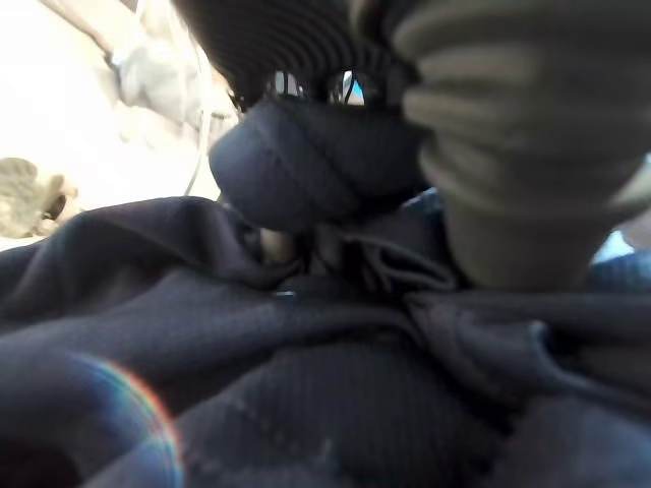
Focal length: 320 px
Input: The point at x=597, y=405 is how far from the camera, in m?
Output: Maybe 0.069m.
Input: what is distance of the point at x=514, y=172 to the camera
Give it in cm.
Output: Roughly 6.5cm.
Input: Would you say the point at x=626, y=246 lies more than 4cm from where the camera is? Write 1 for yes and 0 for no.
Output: 1
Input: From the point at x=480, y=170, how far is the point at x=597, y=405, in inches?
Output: Just about 2.3in.
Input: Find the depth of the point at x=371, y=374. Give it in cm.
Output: Roughly 9.1cm from the viewpoint.
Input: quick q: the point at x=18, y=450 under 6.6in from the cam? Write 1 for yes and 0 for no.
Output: 1
